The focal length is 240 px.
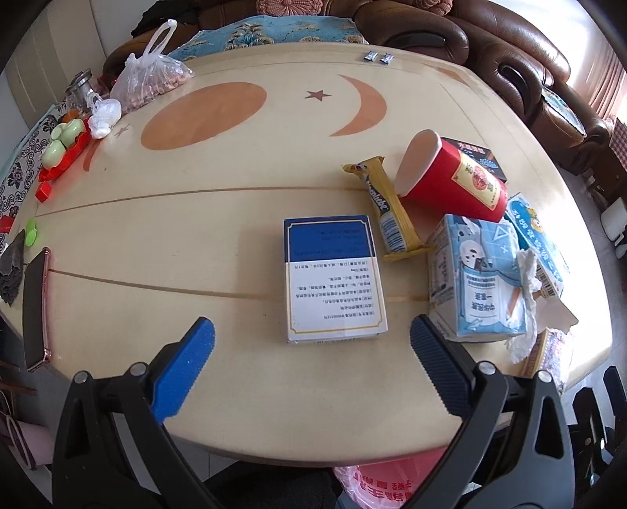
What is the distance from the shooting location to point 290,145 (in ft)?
0.79

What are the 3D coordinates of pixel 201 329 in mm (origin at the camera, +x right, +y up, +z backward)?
(-52, -36, -99)

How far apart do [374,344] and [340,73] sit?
0.42m

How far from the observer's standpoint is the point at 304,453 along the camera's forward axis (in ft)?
0.38

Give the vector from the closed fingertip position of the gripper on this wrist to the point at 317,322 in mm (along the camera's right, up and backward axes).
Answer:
(2, -7, -8)

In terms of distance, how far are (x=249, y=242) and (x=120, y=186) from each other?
21.6 cm

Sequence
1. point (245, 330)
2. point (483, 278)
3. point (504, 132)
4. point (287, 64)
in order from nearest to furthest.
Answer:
point (483, 278) < point (245, 330) < point (504, 132) < point (287, 64)

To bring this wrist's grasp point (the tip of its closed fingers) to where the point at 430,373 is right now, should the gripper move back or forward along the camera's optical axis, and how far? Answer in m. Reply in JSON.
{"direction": "back", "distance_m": 0.045}

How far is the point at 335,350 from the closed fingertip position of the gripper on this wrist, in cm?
3.9

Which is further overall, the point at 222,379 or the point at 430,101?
the point at 430,101

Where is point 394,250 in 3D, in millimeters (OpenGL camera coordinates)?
(56, 1, -162)

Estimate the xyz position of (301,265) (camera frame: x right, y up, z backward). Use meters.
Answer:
(-0.008, -0.008, -0.154)

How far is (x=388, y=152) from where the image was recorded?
0.23 m

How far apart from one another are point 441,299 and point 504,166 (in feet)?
0.84

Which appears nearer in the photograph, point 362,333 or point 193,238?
point 362,333

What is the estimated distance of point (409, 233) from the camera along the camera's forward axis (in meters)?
0.16

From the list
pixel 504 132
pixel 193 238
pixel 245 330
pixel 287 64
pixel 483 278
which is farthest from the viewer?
pixel 287 64

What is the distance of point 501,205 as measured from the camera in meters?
0.14

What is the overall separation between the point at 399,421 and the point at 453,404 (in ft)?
0.28

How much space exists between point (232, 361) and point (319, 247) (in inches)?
3.88

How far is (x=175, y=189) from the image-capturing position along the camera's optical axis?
0.22m

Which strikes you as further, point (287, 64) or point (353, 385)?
point (287, 64)

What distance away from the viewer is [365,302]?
143mm

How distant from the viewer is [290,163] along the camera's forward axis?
226 millimetres

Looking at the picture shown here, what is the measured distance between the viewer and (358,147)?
23.7 centimetres

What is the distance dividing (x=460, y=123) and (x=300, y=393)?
0.39 metres

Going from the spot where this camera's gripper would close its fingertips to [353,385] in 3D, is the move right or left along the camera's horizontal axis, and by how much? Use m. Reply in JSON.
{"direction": "right", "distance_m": 0.026}
